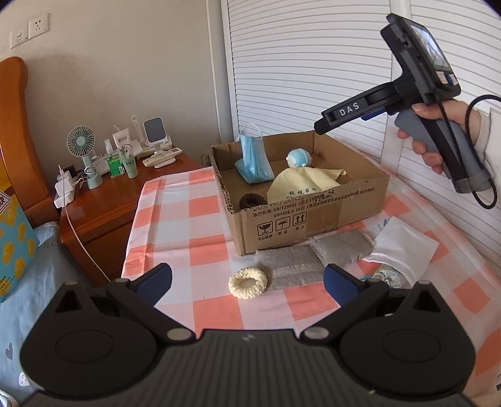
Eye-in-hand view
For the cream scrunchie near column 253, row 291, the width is 4.6 centimetres.
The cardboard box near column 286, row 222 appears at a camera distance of 29.8 centimetres.
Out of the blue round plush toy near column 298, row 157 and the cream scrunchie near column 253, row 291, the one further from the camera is the blue round plush toy.
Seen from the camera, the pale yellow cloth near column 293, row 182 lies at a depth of 39.9 centimetres.
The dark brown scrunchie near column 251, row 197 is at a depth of 37.2 centimetres.
